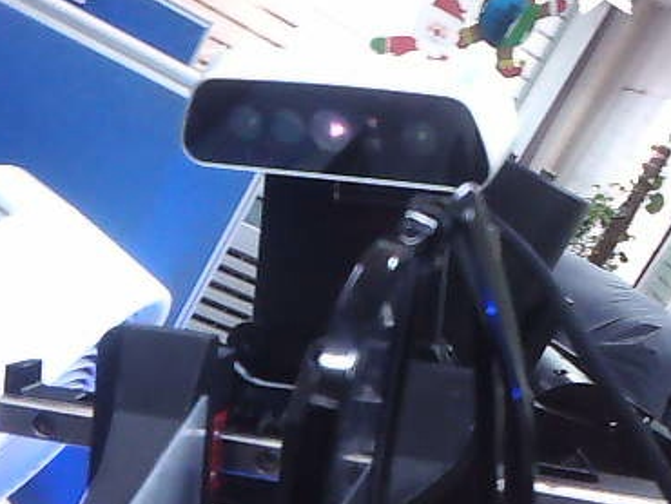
Question: Using depth, how far is the spot at pixel <31, 486> from the spot at pixel <198, 4>? (Unit: cm)
Answer: 119.1 cm

Question: What's the z-distance of the spot at pixel <506, 203> from the camera? (Unit: cm)
Answer: 26.1 cm

Question: How far does the spot at pixel <31, 290> sit from the spot at pixel <506, 203>? (Unit: cm)
Answer: 33.8 cm

Question: The spot at pixel <198, 4> is how far from the camera? (Unit: cm)
Answer: 168.0 cm

Question: How far does the camera sit from the spot at pixel <209, 240>? (Unit: cm)
Answer: 69.1 cm

Question: what's the gap in depth from the spot at pixel <229, 155> to the spot at pixel <563, 42>
(Unit: cm)
Answer: 159.4 cm

